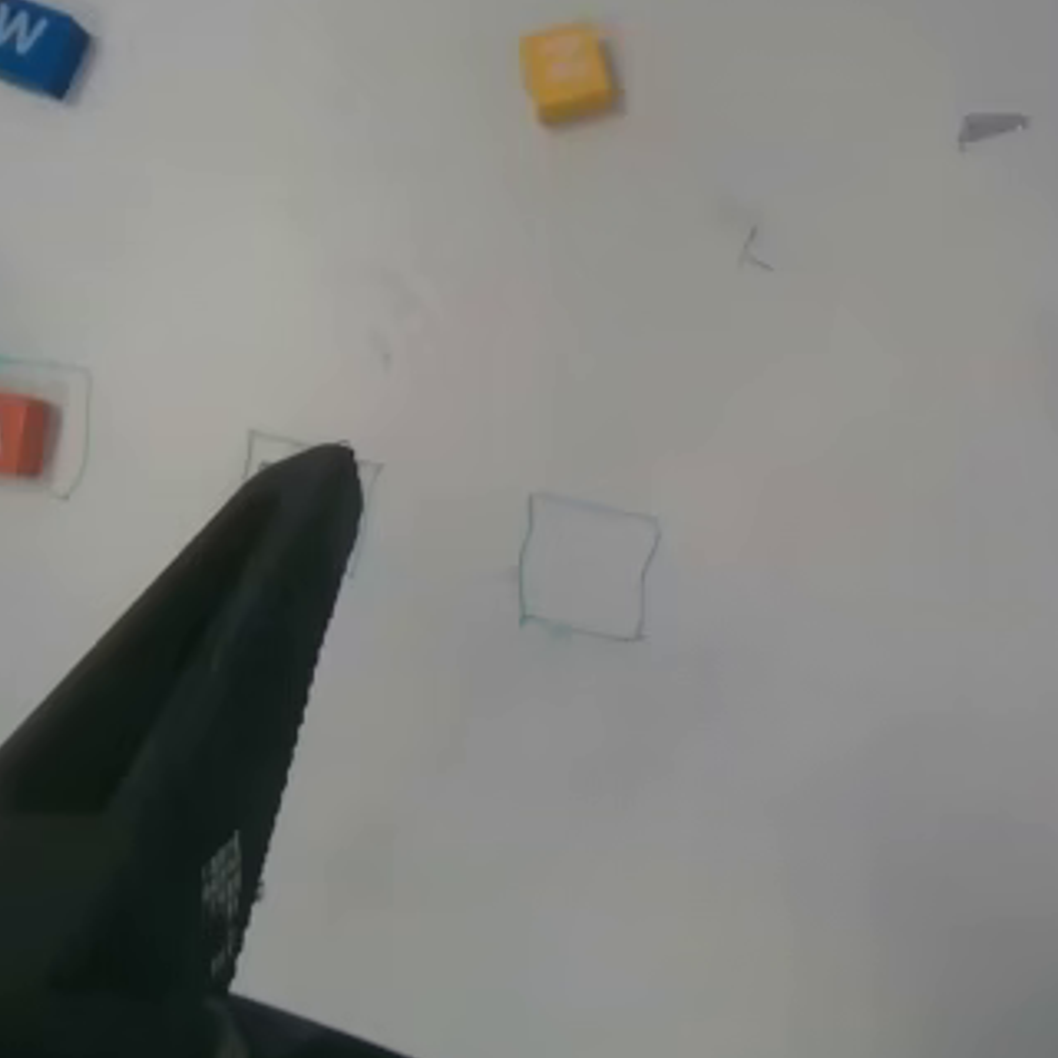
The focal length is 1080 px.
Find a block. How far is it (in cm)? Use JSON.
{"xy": [34, 44], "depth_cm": 40.6}
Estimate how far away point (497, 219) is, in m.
0.418
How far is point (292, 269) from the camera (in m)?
0.416
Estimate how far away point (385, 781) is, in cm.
40.4
